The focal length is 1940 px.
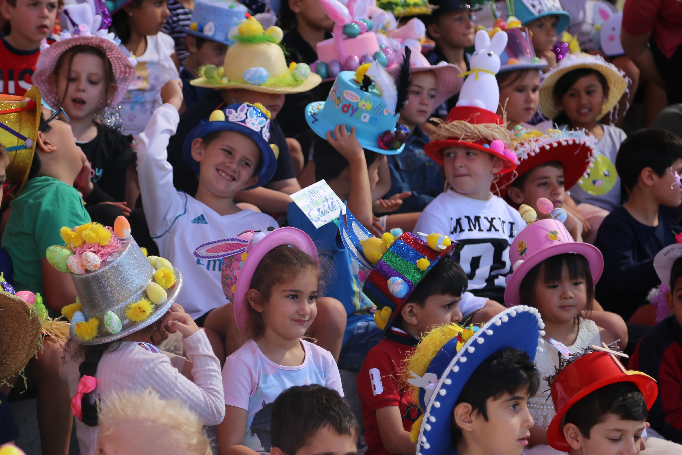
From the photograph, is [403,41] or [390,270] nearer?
[390,270]

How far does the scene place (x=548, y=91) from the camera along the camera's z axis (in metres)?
13.6

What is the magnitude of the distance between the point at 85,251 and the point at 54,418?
0.85 meters

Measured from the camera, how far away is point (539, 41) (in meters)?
14.4

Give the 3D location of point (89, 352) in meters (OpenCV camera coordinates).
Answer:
(-0.88, 0.44, 6.77)

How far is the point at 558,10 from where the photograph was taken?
1449cm

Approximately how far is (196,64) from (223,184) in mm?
4138

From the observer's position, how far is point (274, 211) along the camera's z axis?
10087mm

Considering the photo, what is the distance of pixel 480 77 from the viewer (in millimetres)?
11158

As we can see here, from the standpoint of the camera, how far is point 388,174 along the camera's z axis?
36.9 ft

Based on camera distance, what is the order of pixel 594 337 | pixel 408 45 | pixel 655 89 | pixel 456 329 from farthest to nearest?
1. pixel 655 89
2. pixel 408 45
3. pixel 594 337
4. pixel 456 329

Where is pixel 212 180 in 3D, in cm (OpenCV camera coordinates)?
(-61, -22, 923)

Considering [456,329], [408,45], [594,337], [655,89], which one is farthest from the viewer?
[655,89]

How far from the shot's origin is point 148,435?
16.0 ft

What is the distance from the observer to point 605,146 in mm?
13058

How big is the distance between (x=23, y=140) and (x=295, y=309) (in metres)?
1.79

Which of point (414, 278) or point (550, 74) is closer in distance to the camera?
point (414, 278)

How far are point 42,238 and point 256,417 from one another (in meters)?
1.34

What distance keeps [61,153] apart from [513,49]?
5.19m

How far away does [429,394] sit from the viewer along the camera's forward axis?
21.7 feet

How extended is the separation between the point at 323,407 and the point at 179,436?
3.63ft

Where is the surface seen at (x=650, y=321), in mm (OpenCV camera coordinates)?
(1640, 496, 10271)

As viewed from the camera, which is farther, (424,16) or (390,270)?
(424,16)
